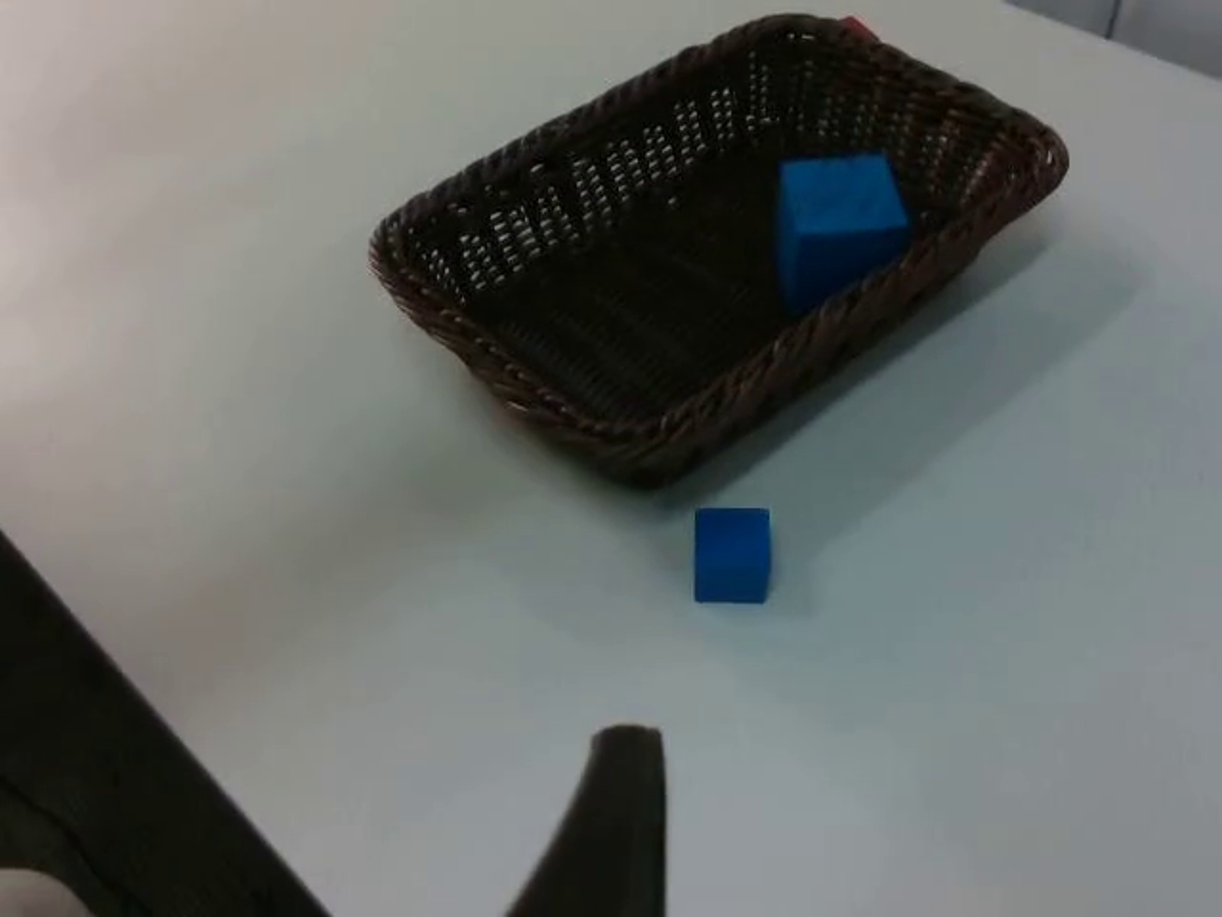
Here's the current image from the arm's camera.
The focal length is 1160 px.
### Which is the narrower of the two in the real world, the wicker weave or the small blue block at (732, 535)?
small blue block

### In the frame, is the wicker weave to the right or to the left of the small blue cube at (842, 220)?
left

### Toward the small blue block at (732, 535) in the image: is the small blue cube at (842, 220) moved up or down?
down

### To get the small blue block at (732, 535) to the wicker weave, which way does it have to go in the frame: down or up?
up

